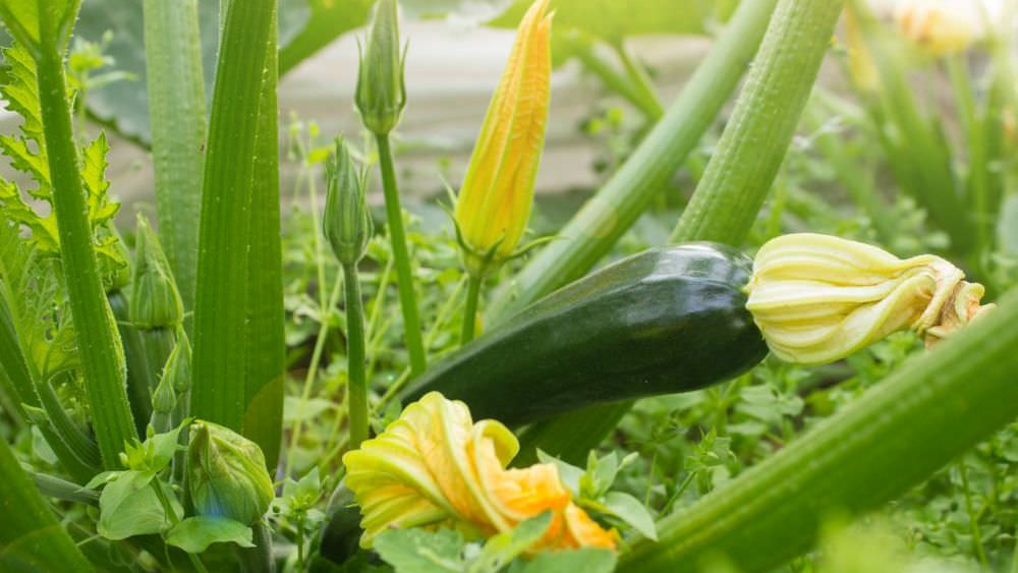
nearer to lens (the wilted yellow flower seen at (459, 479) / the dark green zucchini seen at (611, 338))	wilted yellow flower
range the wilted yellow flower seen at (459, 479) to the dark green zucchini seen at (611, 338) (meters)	0.123
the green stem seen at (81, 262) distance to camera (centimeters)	67.4
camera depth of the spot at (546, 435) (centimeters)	82.2
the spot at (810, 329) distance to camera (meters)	0.686
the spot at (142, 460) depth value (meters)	0.652
